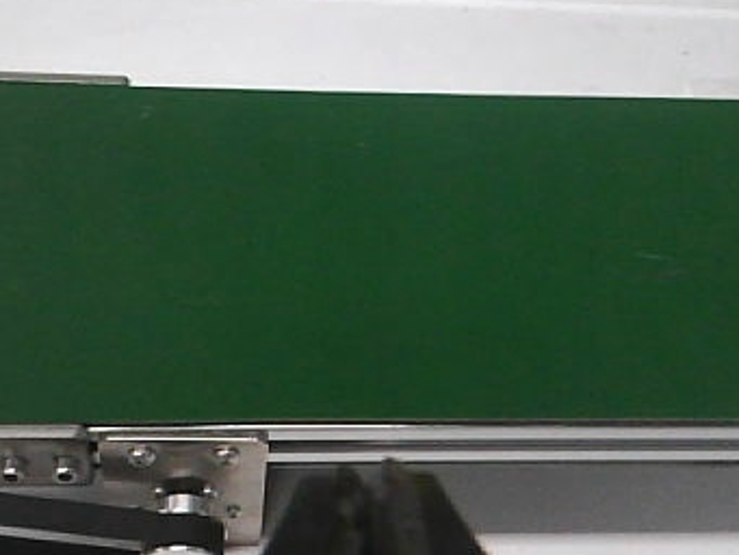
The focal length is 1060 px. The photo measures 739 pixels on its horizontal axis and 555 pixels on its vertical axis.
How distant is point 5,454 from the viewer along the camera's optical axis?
30.4 centimetres

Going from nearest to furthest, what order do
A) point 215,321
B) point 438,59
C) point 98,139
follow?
point 215,321 < point 98,139 < point 438,59

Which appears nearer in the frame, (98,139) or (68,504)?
(68,504)

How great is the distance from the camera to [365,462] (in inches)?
12.82

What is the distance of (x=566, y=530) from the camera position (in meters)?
0.38

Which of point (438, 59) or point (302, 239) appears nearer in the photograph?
point (302, 239)

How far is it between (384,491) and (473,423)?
21.7 cm

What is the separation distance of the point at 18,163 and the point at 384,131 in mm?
131

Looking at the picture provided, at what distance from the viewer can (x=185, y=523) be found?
1.034 ft

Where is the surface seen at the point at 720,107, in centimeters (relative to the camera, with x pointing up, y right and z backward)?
(6.6, 13.7, -41.9)

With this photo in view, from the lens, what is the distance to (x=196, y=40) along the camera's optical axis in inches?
20.97

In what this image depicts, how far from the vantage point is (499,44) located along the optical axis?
0.55 metres

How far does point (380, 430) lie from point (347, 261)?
6.5 centimetres

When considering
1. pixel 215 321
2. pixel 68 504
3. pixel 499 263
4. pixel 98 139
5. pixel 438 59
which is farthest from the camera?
pixel 438 59

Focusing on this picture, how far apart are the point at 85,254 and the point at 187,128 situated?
2.68 inches

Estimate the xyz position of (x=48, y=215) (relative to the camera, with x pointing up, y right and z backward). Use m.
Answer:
(0.021, -0.107, -0.357)

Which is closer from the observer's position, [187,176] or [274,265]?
[274,265]

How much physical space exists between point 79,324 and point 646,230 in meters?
0.20

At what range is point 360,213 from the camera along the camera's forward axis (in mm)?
368

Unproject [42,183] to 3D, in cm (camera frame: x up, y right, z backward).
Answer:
(3.2, -11.2, -36.6)

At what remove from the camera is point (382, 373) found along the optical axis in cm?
32.6

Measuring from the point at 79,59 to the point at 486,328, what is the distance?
10.88 inches

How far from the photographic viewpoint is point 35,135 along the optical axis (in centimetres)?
38.1
